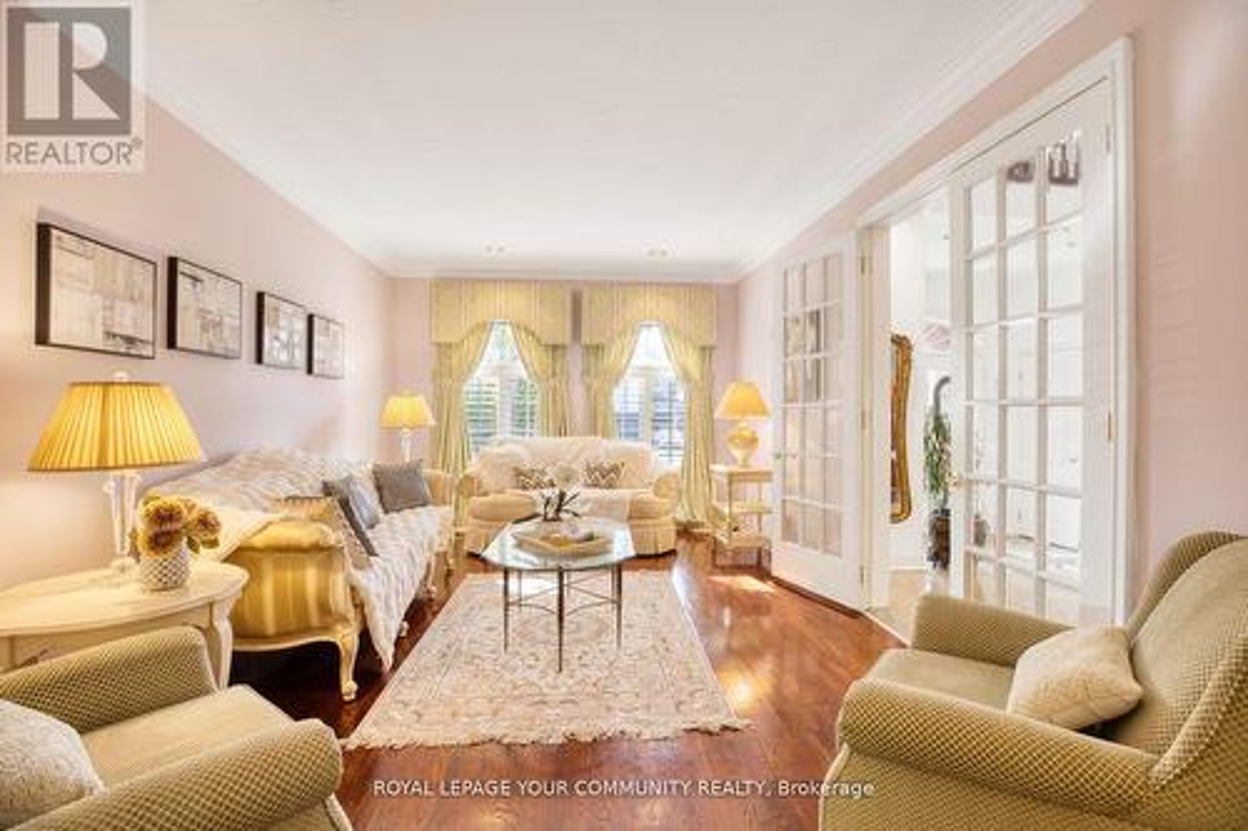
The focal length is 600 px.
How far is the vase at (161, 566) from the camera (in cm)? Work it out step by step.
Edge pixels: (138, 563), (191, 563)
Physical size ≈ 17.3 cm
Size in pixels = 191 - 138 = 53 px
Depth = focal length * physical size / size in pixels = 600 * 17.3 / 53 = 195.8 cm
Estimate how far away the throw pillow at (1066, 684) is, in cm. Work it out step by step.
Edge pixels: (1009, 691), (1143, 691)
Physical size ≈ 29.3 cm
Size in pixels = 1143 - 1009 = 134 px
Depth = focal length * physical size / size in pixels = 600 * 29.3 / 134 = 131.2 cm
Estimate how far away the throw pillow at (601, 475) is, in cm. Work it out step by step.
Edge pixels: (584, 473), (623, 473)
Physical size ≈ 36.5 cm
Size in pixels = 623 - 584 = 39 px
Depth = focal length * physical size / size in pixels = 600 * 36.5 / 39 = 561.5 cm
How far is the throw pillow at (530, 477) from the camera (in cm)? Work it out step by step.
Edge pixels: (514, 481), (554, 482)
Physical size ≈ 36.6 cm
Size in pixels = sqrt((554 - 514)^2 + (482 - 481)^2) = 40 px
Depth = focal length * physical size / size in pixels = 600 * 36.6 / 40 = 549.0 cm
